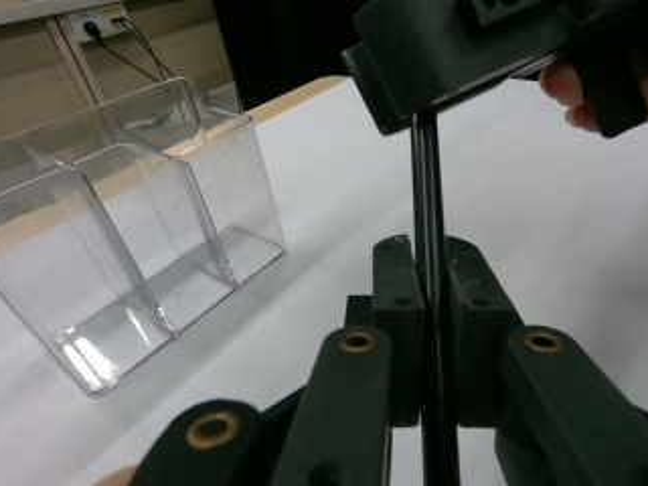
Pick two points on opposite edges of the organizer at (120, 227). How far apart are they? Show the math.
True size ≈ 12.9 cm
Edges: (3, 295), (238, 114)
Size in pixels = sqrt((238 - 3)^2 + (295 - 114)^2) = 297 px
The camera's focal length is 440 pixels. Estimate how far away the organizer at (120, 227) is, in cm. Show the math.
Depth = focal length * true size / size in pixels = 440 * 12.9 / 297 = 19.1 cm
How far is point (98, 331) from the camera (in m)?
0.189
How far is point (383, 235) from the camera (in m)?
0.280
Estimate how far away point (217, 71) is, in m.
1.657
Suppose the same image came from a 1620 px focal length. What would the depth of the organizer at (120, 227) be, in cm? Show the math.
Depth = focal length * true size / size in pixels = 1620 * 12.9 / 297 = 70.4 cm
